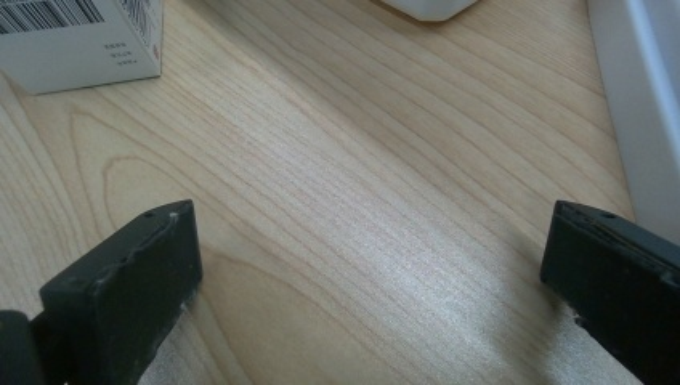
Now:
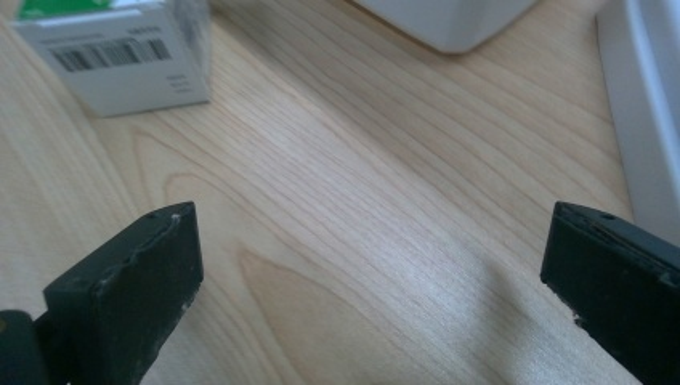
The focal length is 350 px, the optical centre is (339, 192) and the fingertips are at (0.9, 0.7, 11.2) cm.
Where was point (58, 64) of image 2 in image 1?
out of view
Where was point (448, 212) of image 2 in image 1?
[427, 195]
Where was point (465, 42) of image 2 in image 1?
[445, 10]
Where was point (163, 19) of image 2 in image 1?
out of view
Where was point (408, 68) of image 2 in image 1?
[382, 38]
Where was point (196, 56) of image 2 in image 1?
[140, 23]
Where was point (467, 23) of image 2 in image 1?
out of view
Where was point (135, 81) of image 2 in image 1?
[67, 50]
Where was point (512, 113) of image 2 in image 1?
[496, 85]
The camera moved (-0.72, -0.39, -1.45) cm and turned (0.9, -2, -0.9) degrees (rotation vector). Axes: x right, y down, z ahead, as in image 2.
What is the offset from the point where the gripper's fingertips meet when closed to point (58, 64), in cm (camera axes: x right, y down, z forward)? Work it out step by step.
Match in image 1: out of view, so can't triangulate
Estimated depth ≈ 11.9 cm
Right of the camera ≈ -9.7 cm
Down from the camera ≈ -4.4 cm
Offset = (right, down, depth) − fingertips = (-9.7, -4.4, 11.9) − (0.9, 0.7, 11.2) = (-10.6, -5.1, 0.7) cm
Between the fingers? no
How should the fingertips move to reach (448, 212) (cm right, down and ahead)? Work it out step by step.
Match in image 1: (427, 195)
Lens distortion: small
Corrected for the turn = (427, 195) rotated by (-0.9, 2, 0.9) degrees = (440, 202)
Shift in y = 202 − 212 = -10 px
Pixels from centre = 202 − 192 = 10 px
Depth = (focal length × move down − pixels from centre × move ahead) ÷ shift = (350 × (-0.39) − 10 × (-1.45)) ÷ (-10) = (-136.5 − (-14.5)) ÷ (-10) = -122 ÷ (-10) = 12.2 cm
Right of the camera = (x − centre x) × depth ÷ focal length = (448 − 339) × 12.2 ÷ 350 = 3.8 cm
Down from the camera = (y − centre y) × depth ÷ focal length = (212 − 192) × 12.2 ÷ 350 = 0.7 cm
Offset = (right, down, depth) − fingertips = (3.8, 0.7, 12.2) − (0.9, 0.7, 11.2) = (2.9, 0.0, 1.0) cm
Between the fingers? maybe
